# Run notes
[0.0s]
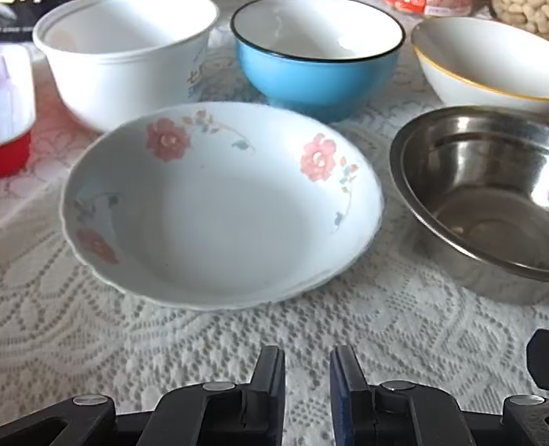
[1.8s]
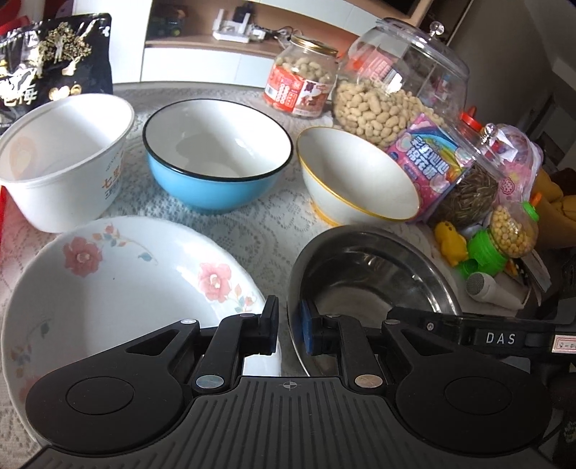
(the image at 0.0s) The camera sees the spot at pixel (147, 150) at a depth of 0.39 m.
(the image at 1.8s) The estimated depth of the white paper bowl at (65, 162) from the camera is 0.23 m.
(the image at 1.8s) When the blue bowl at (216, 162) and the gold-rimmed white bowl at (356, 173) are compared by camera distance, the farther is the gold-rimmed white bowl.
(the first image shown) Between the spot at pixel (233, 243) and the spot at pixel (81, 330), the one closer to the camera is the spot at pixel (81, 330).
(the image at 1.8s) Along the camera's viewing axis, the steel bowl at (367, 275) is 0.24 m out.
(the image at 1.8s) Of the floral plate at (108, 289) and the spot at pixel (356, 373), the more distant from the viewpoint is the floral plate at (108, 289).
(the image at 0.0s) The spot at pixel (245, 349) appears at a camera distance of 0.31 m.
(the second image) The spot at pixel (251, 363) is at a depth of 0.16 m.
